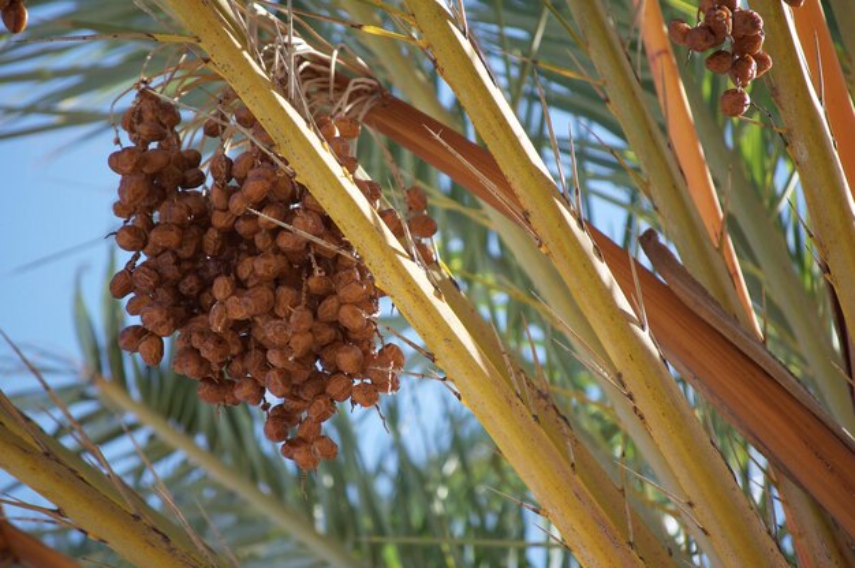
[request] Width across the hanging date bunch near [251, 272], please. (Unit: centimetres) Reply in plain English.
[reply] About 35 centimetres across.
[request] What depth does the camera see the hanging date bunch near [251, 272] at? (Unit: centimetres) Reply in plain English.
[reply] Estimated at 177 centimetres.
